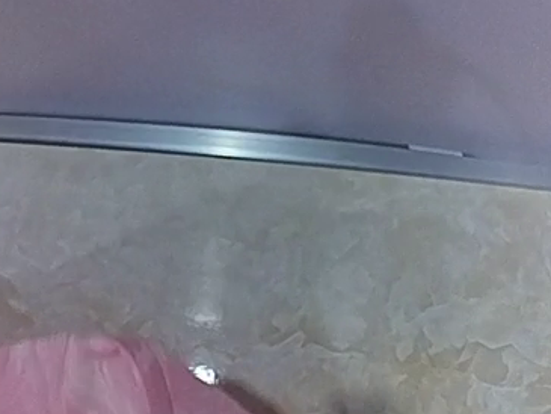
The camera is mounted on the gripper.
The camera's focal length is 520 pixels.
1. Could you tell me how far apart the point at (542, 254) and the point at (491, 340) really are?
7.8 cm
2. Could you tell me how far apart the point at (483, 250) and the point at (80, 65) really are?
30.0 cm
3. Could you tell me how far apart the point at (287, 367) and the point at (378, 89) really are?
18.1 cm
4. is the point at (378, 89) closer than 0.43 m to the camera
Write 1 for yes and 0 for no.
1
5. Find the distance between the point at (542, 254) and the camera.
33.7 cm
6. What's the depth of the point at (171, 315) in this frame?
31.7 cm
